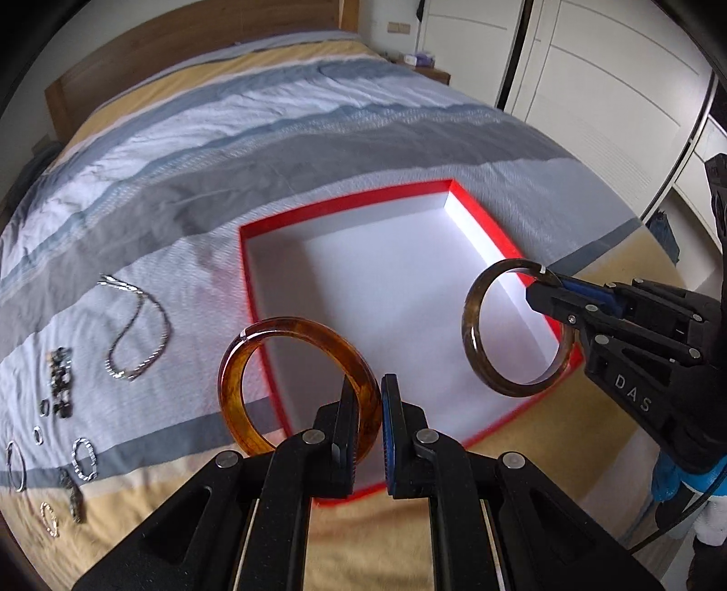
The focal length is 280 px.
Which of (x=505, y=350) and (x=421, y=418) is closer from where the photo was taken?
(x=421, y=418)

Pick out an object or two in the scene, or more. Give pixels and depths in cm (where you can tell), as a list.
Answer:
- amber bangle [267,332]
- silver chain necklace [136,336]
- red box [247,272]: 19.6 cm

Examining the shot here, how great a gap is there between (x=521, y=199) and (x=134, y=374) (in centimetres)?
45.6

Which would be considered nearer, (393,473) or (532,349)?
(393,473)

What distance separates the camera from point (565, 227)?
289 mm

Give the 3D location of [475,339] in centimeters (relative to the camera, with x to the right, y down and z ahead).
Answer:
(5.2, 1.5, 13.1)

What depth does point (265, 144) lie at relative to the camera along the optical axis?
342 millimetres

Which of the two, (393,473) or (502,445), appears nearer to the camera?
(393,473)

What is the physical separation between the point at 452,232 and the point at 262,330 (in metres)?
0.214

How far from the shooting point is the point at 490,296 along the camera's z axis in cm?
22.6

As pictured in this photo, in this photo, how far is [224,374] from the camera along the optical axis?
10.9 centimetres

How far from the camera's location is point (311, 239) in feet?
0.783

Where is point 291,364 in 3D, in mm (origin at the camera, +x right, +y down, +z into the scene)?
(-55, 39, 189)

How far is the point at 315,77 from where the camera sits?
603 mm

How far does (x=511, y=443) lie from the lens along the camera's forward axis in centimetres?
16.3

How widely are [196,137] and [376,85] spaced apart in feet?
1.618

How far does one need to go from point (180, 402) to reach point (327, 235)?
0.605 ft

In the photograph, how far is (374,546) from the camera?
0.399ft
